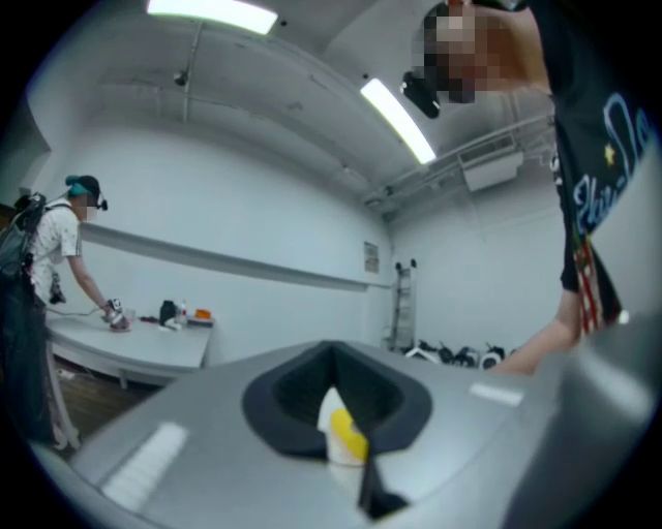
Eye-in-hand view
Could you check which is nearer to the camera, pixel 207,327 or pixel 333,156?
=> pixel 207,327
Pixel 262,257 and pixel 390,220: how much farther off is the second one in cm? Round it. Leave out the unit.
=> 183
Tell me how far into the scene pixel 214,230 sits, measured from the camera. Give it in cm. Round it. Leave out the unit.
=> 133
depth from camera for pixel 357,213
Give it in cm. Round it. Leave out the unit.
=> 280
